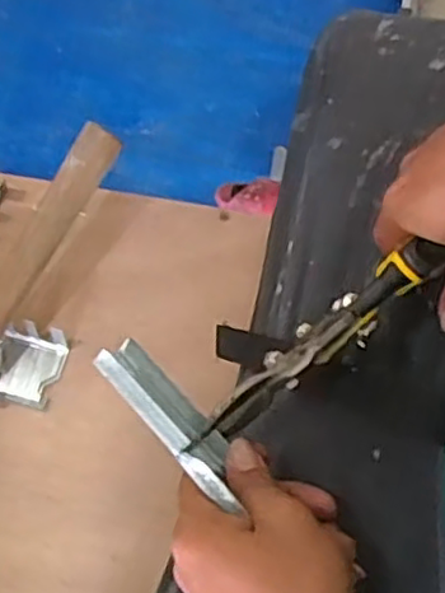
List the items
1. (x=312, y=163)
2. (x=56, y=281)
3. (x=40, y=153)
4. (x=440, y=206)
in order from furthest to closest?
1. (x=40, y=153)
2. (x=56, y=281)
3. (x=312, y=163)
4. (x=440, y=206)

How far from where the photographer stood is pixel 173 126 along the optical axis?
4.605 ft

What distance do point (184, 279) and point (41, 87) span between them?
3.079 ft

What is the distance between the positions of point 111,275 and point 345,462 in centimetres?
25.4

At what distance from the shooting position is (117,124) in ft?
4.73

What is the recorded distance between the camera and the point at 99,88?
1432mm

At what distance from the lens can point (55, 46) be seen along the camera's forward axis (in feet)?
4.71

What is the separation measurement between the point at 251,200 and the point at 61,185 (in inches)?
27.51

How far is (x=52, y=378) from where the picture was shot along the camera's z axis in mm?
594

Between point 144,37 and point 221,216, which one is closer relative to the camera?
point 221,216

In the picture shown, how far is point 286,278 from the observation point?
529 millimetres

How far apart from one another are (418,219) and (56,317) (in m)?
0.30

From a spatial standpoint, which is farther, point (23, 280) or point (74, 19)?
point (74, 19)

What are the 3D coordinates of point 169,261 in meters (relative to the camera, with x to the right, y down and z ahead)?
(-0.042, -0.028, 0.618)

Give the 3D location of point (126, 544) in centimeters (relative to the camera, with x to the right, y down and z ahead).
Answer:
(-6.8, 17.5, 56.1)

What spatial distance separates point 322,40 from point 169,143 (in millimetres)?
711

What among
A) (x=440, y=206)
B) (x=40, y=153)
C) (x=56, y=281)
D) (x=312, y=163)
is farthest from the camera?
(x=40, y=153)

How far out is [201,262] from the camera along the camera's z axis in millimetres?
615

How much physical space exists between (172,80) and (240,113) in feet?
0.46

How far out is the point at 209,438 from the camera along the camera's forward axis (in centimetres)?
42.6

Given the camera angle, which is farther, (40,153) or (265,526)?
(40,153)

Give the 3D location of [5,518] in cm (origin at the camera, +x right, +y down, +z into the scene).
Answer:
(-15.8, 16.1, 57.3)

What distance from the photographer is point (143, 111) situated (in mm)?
1431
